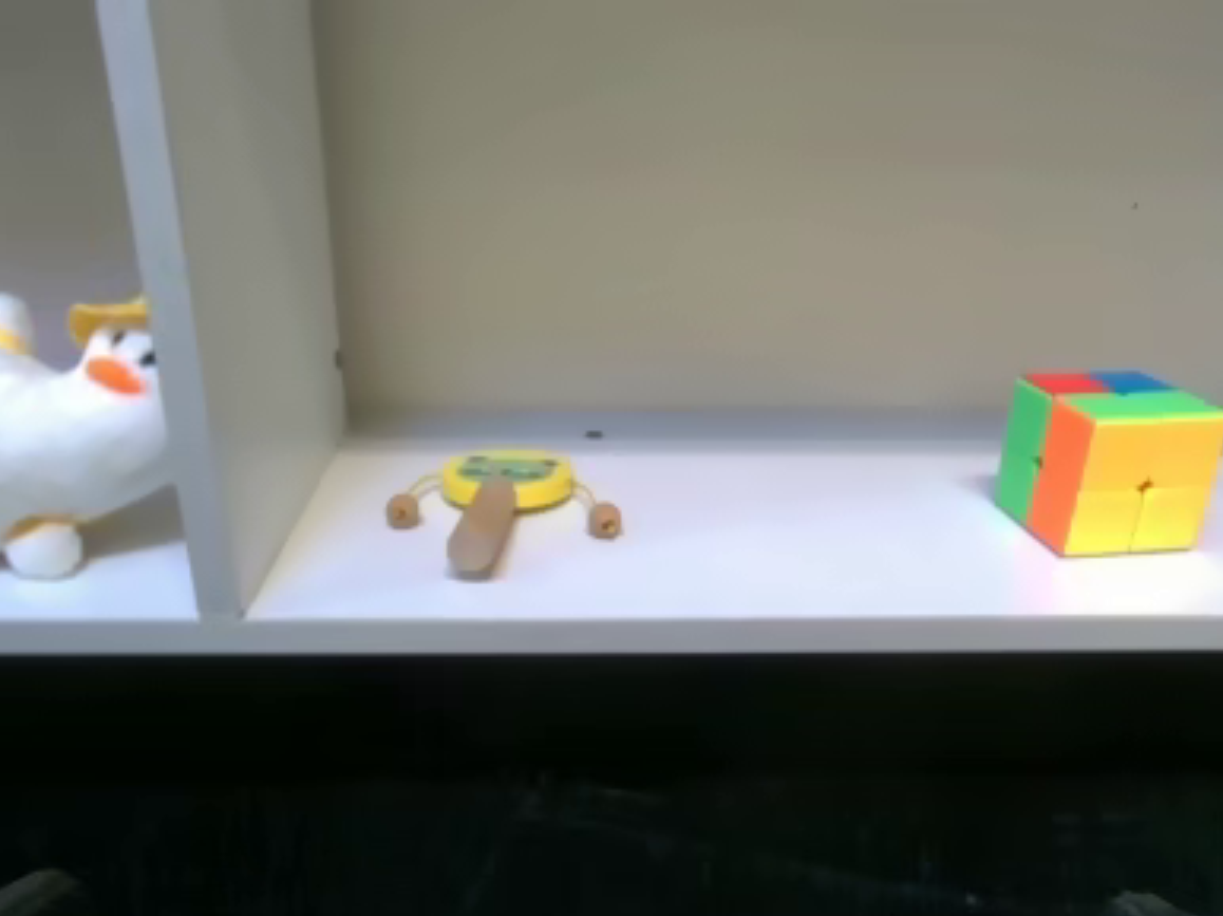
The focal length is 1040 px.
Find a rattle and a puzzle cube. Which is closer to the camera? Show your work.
Rattle: pixel (514, 480), depth ≈ 38.9 cm
Puzzle cube: pixel (1113, 442), depth ≈ 33.2 cm
Compare the depths: 33.2 < 38.9
Answer: puzzle cube
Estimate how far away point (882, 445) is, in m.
0.45
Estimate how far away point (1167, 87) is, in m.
0.44
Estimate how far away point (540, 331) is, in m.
0.47
